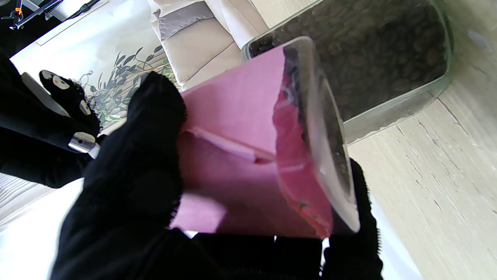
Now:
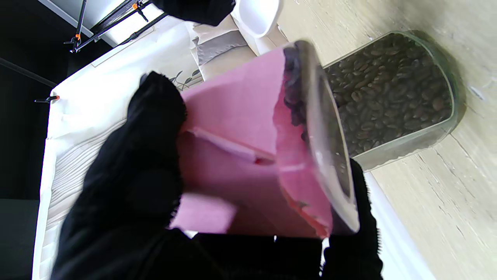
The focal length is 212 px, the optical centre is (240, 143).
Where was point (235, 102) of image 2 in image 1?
moved
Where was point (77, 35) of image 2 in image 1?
[17, 9]
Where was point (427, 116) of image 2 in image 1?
[418, 74]
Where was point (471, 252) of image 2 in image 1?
[448, 226]
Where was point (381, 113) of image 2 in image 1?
[365, 71]
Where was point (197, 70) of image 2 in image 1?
[159, 47]
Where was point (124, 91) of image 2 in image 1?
[77, 70]
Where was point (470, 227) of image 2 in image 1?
[450, 201]
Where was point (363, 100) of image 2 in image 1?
[342, 54]
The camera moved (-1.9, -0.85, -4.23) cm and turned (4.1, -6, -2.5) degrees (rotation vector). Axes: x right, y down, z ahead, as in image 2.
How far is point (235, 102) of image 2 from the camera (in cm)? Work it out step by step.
Same point in image 1: it moved, so can't triangulate
Depth by eye ≈ 8.1 cm
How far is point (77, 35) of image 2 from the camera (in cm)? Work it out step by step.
Same point in image 1: (17, 9)
Lens distortion: too large to triangulate
Depth by eye ≈ 153.6 cm
